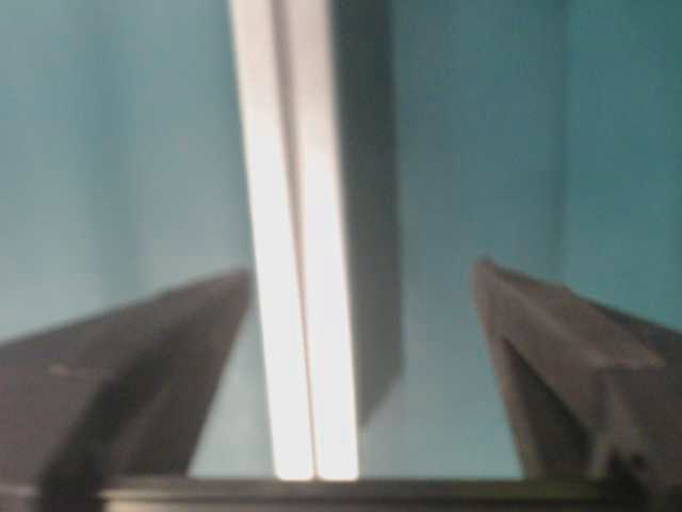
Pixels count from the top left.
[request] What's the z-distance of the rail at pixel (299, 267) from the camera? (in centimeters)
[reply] Along the camera's viewing axis, the rail at pixel (299, 267) is 24.9 centimeters out.
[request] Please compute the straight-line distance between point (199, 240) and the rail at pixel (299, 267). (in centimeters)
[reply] A string stretched from point (199, 240) to the rail at pixel (299, 267) would measure 6.2 centimeters.
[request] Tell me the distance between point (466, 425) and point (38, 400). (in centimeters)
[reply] Measured point to point, point (466, 425) and point (38, 400) are 25.2 centimeters apart.
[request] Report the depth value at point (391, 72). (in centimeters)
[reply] Point (391, 72) appears at a camera distance of 26.8 centimeters.
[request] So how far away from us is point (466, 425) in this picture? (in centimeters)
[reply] From the lens, point (466, 425) is about 31.3 centimeters away.
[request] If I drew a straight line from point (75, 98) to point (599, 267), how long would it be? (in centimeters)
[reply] distance from point (75, 98) to point (599, 267) is roughly 22.4 centimeters
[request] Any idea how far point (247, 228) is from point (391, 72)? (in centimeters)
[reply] The distance of point (247, 228) from point (391, 72) is about 8.6 centimeters.
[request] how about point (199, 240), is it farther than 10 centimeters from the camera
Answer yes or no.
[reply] Yes.
